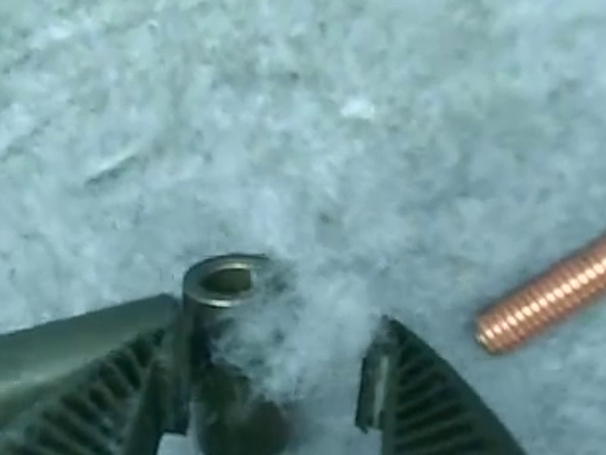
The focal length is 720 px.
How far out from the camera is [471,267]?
0.130 metres

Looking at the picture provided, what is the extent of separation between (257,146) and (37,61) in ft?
0.125

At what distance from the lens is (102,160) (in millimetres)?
120

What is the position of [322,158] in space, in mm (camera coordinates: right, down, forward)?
(3, -12, 121)

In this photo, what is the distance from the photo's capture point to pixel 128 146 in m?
0.119

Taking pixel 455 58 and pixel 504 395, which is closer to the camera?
pixel 455 58

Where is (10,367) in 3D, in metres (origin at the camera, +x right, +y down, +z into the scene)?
(-0.047, 0.022, 0.113)

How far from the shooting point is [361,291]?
0.432 ft

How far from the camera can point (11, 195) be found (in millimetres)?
122

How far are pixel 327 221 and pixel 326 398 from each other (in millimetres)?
38

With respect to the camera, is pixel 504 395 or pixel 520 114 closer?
pixel 520 114

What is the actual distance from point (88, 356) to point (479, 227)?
6.9 centimetres

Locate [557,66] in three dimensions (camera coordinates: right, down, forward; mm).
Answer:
(39, -25, 116)

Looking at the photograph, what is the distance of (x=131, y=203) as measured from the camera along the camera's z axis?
123mm

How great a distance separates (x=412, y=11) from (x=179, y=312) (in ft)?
0.204

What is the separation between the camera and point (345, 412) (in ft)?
0.470

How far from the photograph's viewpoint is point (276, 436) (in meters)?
0.137

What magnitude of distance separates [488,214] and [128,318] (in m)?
0.064

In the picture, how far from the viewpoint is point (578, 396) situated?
143mm

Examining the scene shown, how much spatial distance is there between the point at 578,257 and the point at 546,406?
0.111ft
